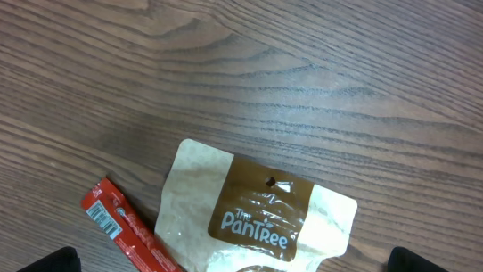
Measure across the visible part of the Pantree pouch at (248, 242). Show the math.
True size ≈ 13.6 cm
Endpoints: (160, 211), (318, 267)
Size in pixels = √((318 − 160)² + (267 − 211)²) = 168 px
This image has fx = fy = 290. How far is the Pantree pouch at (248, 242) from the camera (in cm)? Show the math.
Distance = focal length × true size / size in pixels = 290 × 13.6 / 168 = 23.5 cm
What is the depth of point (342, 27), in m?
0.22
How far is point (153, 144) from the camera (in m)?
0.23
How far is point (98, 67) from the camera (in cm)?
22.1
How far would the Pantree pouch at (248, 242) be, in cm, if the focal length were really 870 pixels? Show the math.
Distance = focal length × true size / size in pixels = 870 × 13.6 / 168 = 70.4 cm
